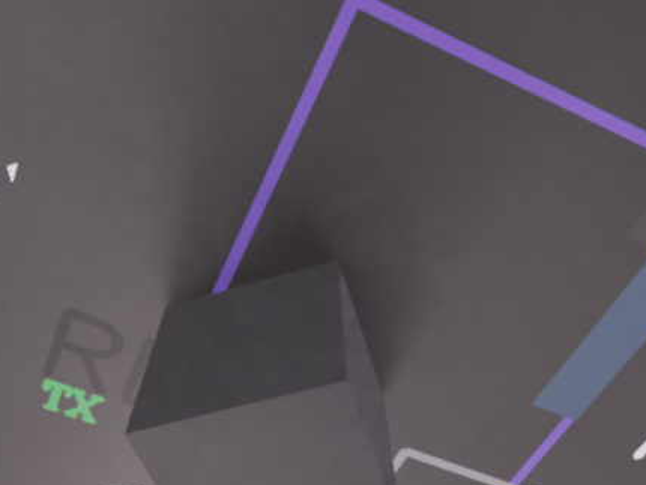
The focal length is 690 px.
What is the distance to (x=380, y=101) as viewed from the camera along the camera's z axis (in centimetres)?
16.5

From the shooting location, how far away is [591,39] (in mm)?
159

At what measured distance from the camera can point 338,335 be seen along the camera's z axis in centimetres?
15.5

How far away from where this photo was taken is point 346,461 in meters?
0.151

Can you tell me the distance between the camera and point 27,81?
0.526ft

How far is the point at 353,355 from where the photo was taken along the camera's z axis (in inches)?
6.40

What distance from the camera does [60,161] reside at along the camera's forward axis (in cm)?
17.0

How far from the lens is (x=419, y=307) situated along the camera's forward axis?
0.193m

